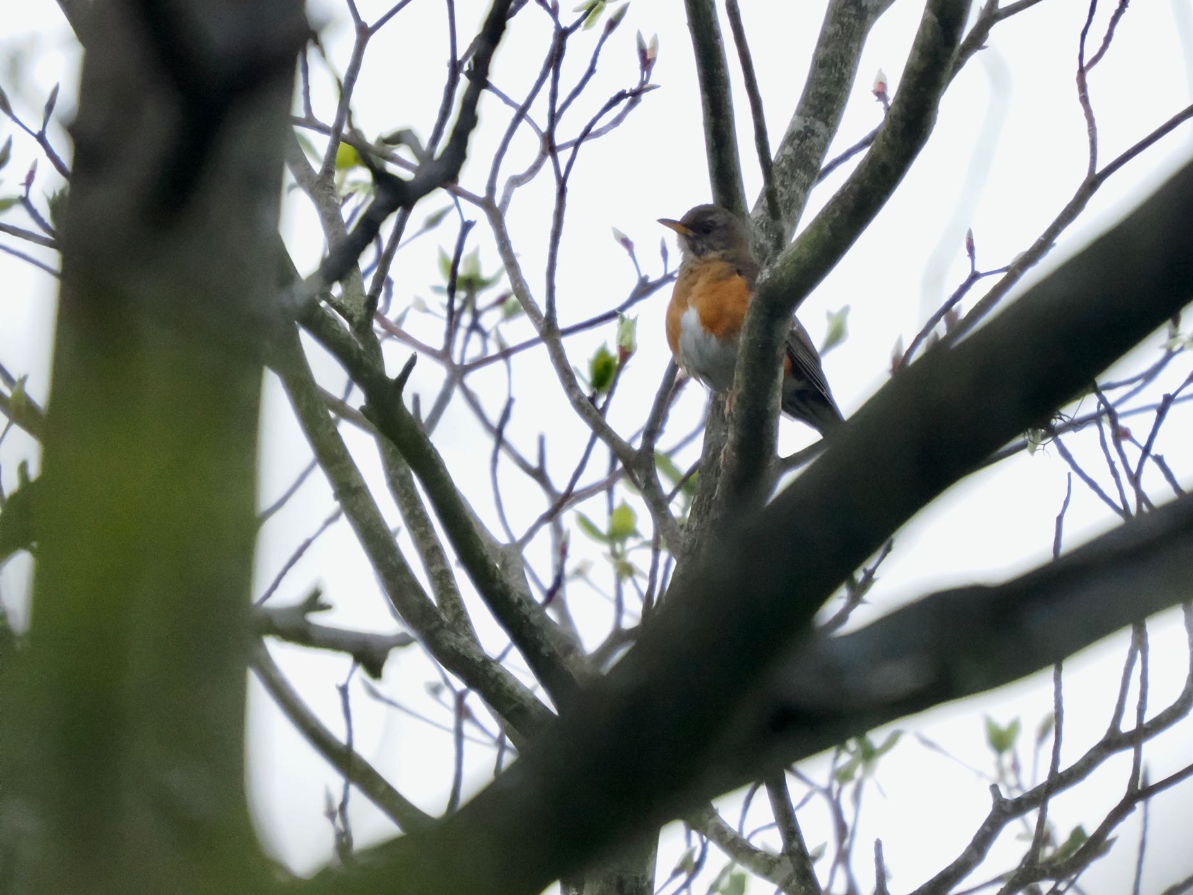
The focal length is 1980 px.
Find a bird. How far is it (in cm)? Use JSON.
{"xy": [725, 312], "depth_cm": 154.6}
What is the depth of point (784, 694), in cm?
70.9
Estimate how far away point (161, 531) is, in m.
0.743
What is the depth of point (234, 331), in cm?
75.7
